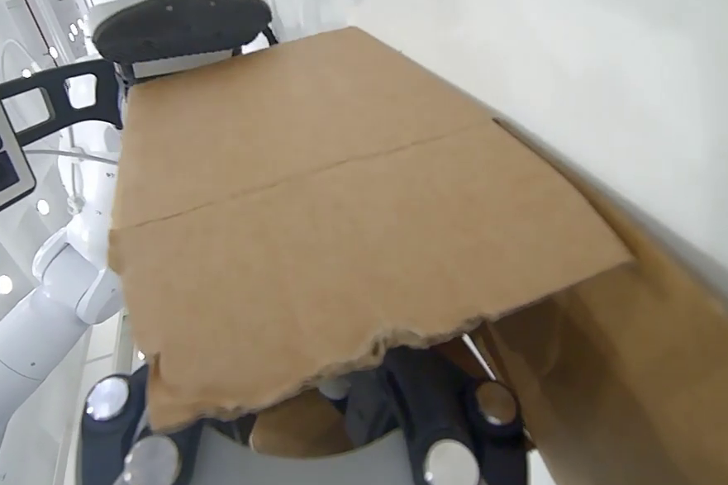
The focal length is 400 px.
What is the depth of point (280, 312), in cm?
6.1
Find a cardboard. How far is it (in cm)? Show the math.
Location: (315, 206)
Opposite edges: (115, 270), (532, 152)
Span in pixels = sqrt((532 - 115)**2 + (270 - 152)**2) = 433 px
Actual span ~ 8.0 cm
Depth = focal length * actual span / span in pixels = 400 * 8.0 / 433 = 7.4 cm
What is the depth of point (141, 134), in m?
0.107
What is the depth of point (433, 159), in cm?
7.6
